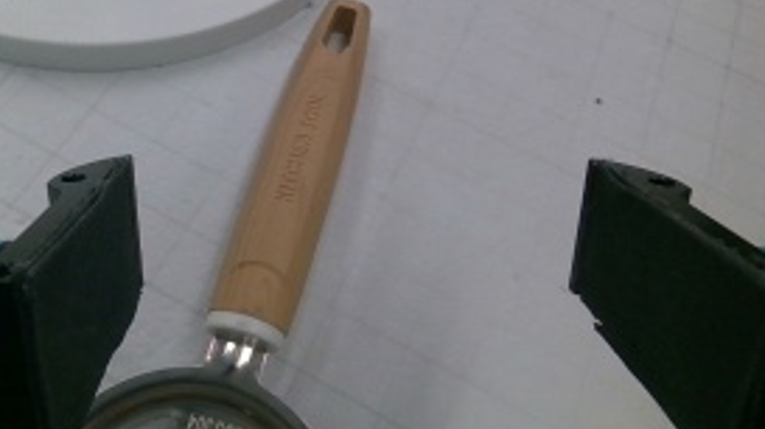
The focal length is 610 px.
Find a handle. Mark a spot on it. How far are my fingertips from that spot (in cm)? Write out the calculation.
Where the fingertips would meet: at (349, 206), depth ≈ 11.4 cm
Handle: at (281, 214), depth ≈ 16.2 cm
Forward = object depth − fingertip depth = 16.2 − 11.4 = 4.8 cm
Right of the fingertips ≈ -1.4 cm
Down from the fingertips ≈ 0.5 cm
Total distance = √(forward² + right² + down²) = √(4.8² + (-1.4)² + 0.5²) = 5.0 cm
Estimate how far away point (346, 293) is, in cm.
17.3
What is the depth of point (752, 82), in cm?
22.9
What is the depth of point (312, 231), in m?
0.16
